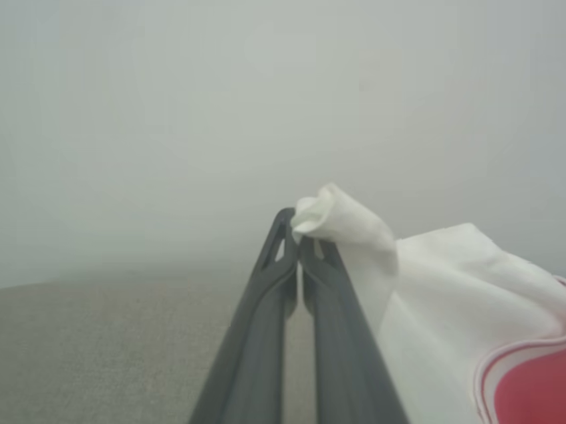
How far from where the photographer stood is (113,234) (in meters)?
0.574

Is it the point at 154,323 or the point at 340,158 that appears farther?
the point at 340,158

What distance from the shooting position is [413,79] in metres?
0.468

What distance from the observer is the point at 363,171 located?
20.83 inches

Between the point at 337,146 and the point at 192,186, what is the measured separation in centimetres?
23.8

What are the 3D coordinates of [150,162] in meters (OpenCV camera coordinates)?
(-0.202, -0.077, 0.519)

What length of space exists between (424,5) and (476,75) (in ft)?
0.440

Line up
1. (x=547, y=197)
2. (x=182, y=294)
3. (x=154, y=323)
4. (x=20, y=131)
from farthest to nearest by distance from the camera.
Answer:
1. (x=547, y=197)
2. (x=20, y=131)
3. (x=182, y=294)
4. (x=154, y=323)

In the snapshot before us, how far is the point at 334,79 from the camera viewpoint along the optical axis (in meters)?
0.467

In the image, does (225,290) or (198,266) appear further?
(198,266)

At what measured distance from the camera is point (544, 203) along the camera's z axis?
1.861 ft

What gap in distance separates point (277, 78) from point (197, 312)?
12.89 inches

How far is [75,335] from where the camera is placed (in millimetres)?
355

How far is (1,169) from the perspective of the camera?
0.521 m

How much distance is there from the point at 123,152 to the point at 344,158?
1.102 feet

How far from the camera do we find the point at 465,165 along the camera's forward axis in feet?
1.738

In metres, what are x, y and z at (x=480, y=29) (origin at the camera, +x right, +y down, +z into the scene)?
(0.290, -0.269, 0.440)
